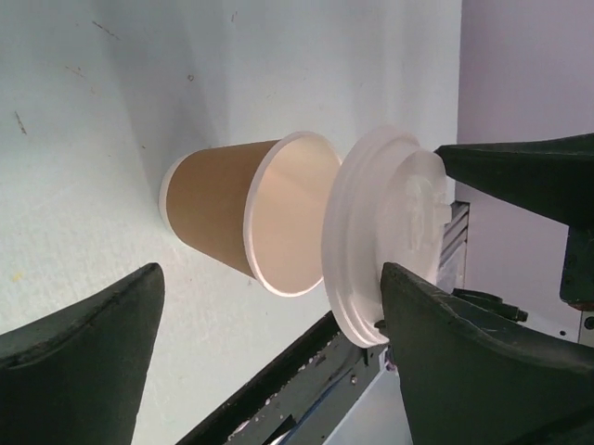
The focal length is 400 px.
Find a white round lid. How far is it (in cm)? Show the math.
Position in the image: (389, 210)
Opposite edges: (358, 345), (406, 133)
Size in the image = sqrt((406 - 358)^2 + (345 - 133)^2) = 217 px
Physical size ≈ 8.9 cm
Depth = focal length * physical size / size in the image = 400 * 8.9 / 217 = 16.4 cm
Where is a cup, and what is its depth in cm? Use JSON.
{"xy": [244, 192], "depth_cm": 18.8}
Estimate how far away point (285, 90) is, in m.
0.32
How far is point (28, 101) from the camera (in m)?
0.19
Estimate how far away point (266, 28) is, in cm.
29.8
